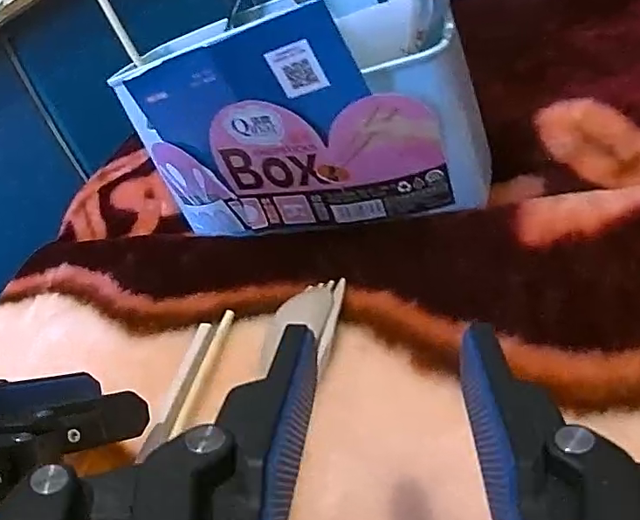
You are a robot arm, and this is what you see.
far object point column 366, row 225 vs point column 484, row 231:
Point column 366, row 225.
point column 194, row 448/point column 313, row 264 closer to camera:
Point column 194, row 448.
point column 320, row 244 z-depth:
27.3 cm.
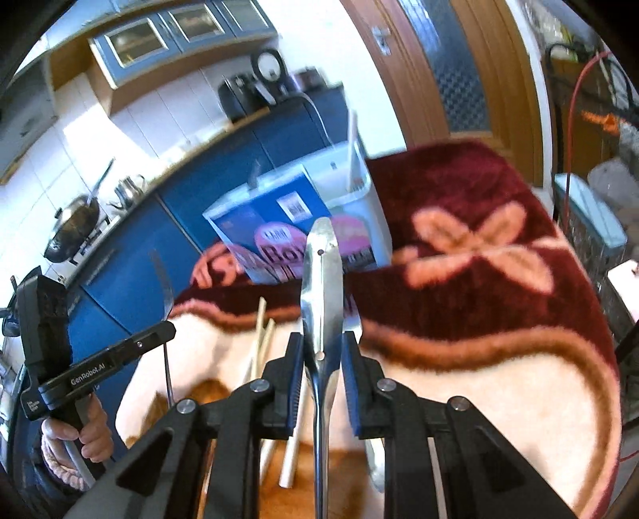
far object point column 392, row 399 vs point column 449, row 170:
Point column 449, row 170.
point column 302, row 149/point column 311, row 298 closer to camera:
Point column 311, row 298.
point column 226, row 343 z-depth:
25.5 cm.
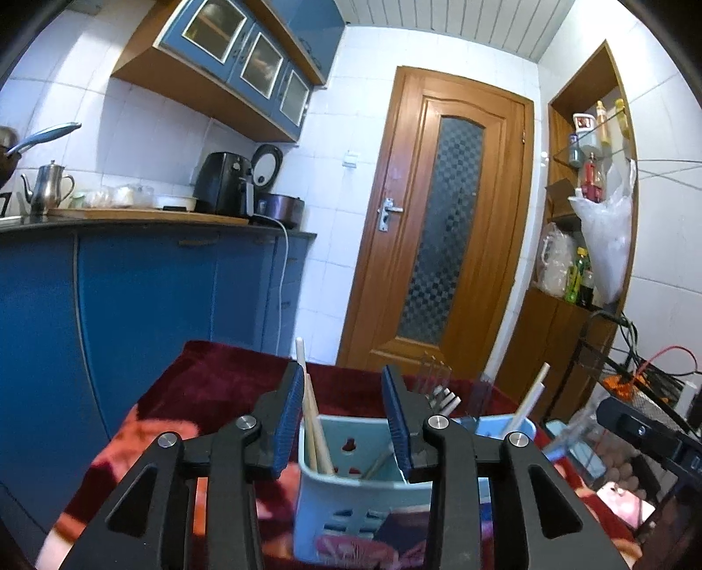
point column 316, row 95 z-depth:
131.4 cm.
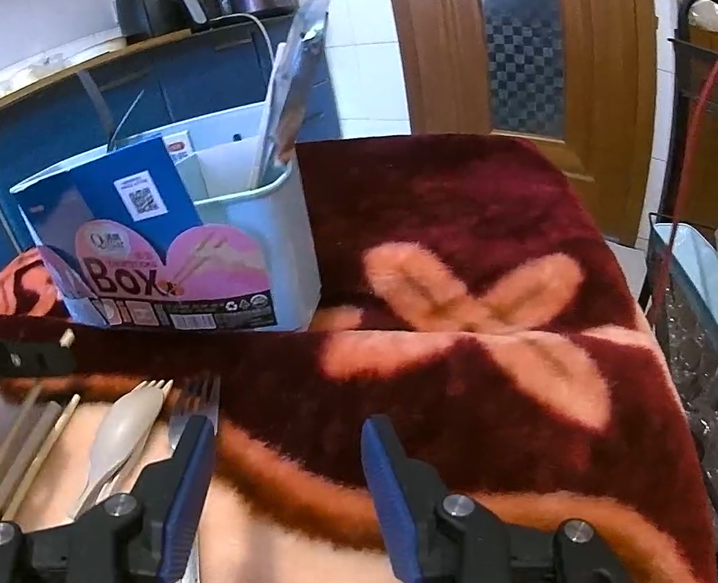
point column 642, row 226 z-depth:
123.0 cm.
